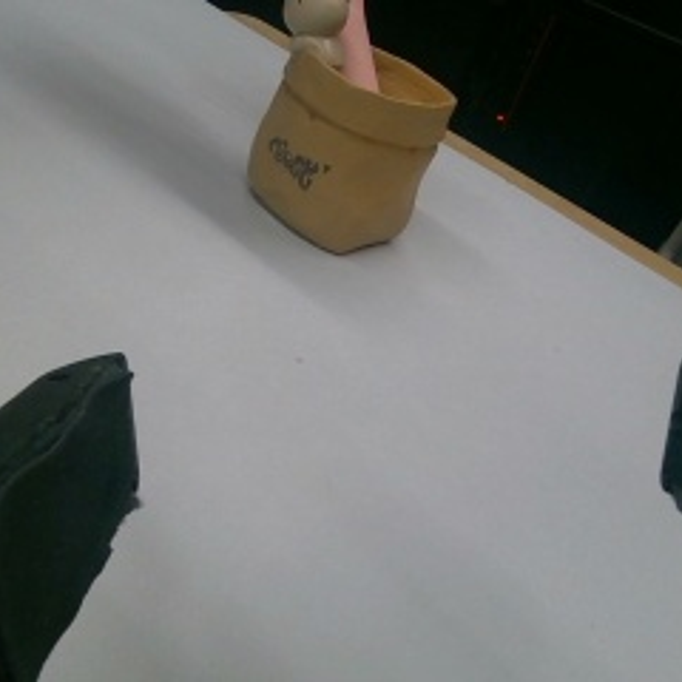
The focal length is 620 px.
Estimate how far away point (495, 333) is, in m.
0.285
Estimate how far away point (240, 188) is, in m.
0.317
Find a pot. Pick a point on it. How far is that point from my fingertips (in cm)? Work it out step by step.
Where the fingertips would meet: pixel (397, 376), depth ≈ 11.2 cm
Pot: pixel (350, 140), depth ≈ 26.0 cm
Ahead = object depth − fingertip depth = 26.0 − 11.2 = 14.8 cm
Right of the fingertips ≈ -0.8 cm
Down from the fingertips ≈ -9.1 cm
Straight-line distance = √(ahead² + right² + down²) = √(14.8² + (-0.8)² + (-9.1)²) = 17.4 cm
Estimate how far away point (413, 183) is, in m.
0.290
